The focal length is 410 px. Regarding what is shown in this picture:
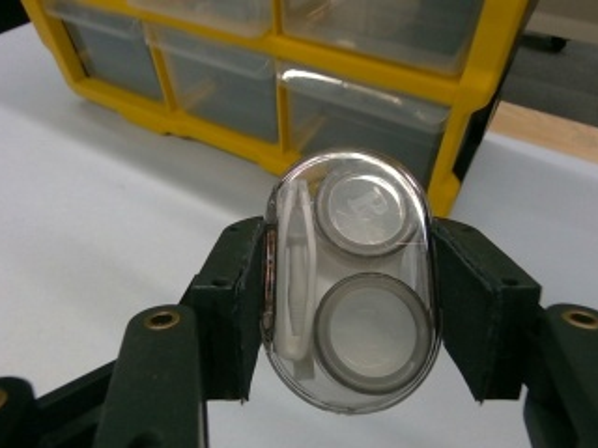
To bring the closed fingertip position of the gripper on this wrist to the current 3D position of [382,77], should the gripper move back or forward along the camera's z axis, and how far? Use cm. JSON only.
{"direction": "forward", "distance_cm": 11.7}

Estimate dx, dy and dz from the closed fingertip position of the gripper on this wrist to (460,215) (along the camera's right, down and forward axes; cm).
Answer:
(11.3, -1.3, 19.9)

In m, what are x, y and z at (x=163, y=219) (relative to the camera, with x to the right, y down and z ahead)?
(-0.104, -0.004, 0.317)

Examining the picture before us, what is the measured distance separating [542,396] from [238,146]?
1.003 ft

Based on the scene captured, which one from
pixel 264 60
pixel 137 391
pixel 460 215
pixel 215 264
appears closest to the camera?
pixel 137 391

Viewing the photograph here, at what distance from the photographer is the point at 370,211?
0.099m

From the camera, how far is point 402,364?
86 mm

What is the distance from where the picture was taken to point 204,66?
12.53 inches

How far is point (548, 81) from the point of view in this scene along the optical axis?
1.624m

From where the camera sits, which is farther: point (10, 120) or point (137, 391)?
point (10, 120)

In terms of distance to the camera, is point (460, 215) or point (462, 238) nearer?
point (462, 238)

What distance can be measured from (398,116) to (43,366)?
0.255 m

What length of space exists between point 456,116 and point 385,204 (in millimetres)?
147

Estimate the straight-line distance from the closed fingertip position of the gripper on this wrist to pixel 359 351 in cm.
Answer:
3.2

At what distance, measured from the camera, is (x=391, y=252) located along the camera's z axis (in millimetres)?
95

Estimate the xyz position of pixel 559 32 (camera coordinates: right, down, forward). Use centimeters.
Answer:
(77.5, -57.0, 117.0)

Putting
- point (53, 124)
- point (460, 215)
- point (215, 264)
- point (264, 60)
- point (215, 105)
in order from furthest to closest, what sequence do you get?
1. point (53, 124)
2. point (215, 105)
3. point (460, 215)
4. point (264, 60)
5. point (215, 264)

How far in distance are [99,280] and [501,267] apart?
27.0 centimetres

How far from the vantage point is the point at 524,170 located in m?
0.344

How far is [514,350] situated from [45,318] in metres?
0.279

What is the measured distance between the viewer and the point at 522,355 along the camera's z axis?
71 millimetres

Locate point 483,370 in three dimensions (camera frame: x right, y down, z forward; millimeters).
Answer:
(34, 27, 74)

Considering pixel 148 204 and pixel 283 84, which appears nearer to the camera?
pixel 283 84

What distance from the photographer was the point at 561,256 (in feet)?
0.922

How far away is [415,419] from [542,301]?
0.118m

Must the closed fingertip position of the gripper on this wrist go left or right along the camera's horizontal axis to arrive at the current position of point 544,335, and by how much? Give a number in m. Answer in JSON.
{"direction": "right", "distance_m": 0.027}

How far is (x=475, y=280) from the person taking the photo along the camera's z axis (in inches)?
2.97
